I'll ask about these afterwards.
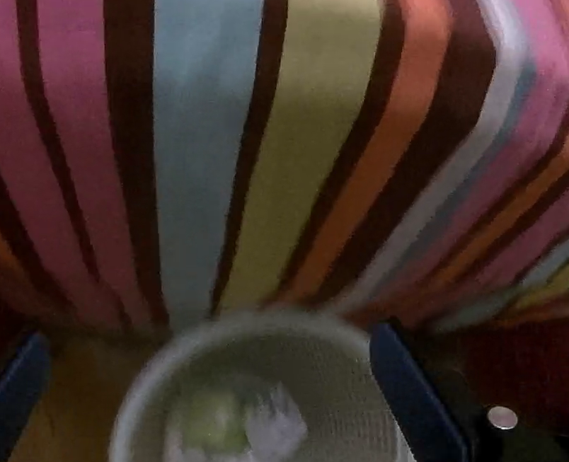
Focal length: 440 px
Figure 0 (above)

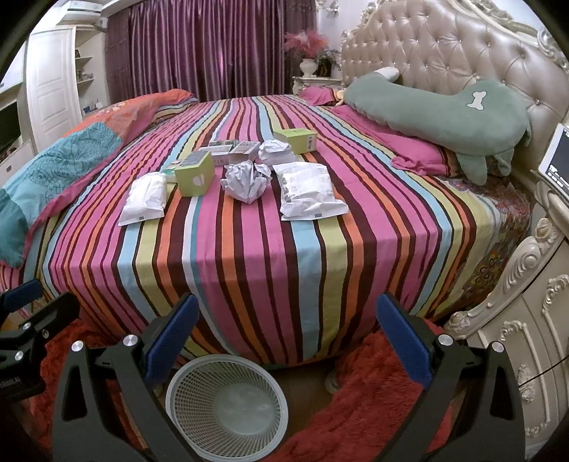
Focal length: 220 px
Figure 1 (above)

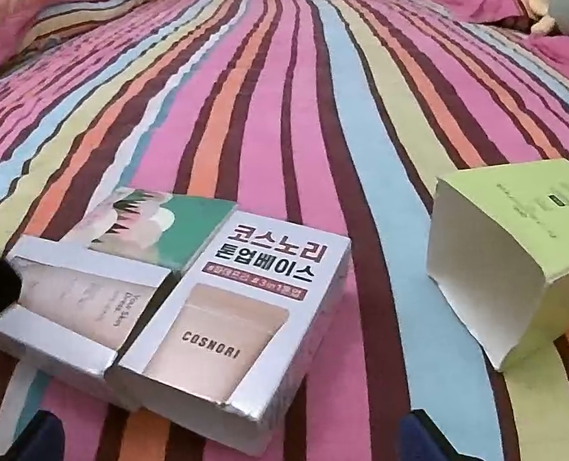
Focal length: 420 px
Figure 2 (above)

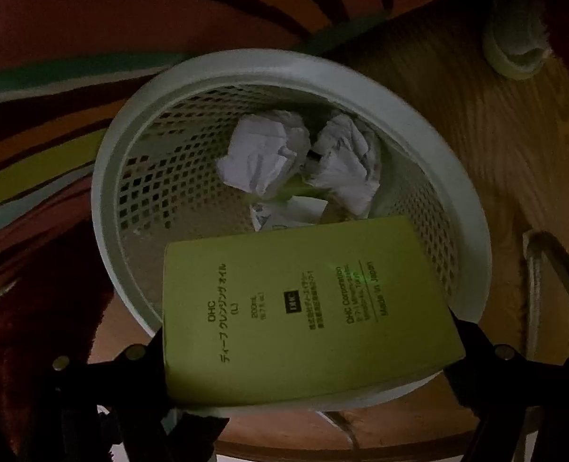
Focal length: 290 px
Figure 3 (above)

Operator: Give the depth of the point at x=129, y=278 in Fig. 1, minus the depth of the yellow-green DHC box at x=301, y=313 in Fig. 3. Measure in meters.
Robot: 0.170 meters.
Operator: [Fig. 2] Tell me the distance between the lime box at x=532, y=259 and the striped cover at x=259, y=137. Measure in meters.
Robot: Approximately 0.203 meters.
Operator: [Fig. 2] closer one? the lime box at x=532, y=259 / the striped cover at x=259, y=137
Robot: The lime box.
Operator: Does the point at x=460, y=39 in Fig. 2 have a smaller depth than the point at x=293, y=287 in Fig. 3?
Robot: Nope.
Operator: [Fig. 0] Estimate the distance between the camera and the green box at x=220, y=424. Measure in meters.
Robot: Approximately 0.410 meters.
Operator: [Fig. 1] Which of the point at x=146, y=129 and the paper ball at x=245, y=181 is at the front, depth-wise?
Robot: The paper ball at x=245, y=181.
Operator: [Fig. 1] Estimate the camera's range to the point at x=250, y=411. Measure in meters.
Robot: Approximately 0.452 meters.
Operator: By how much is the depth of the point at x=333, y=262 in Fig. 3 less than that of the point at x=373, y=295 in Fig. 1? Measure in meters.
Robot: 0.236 meters.
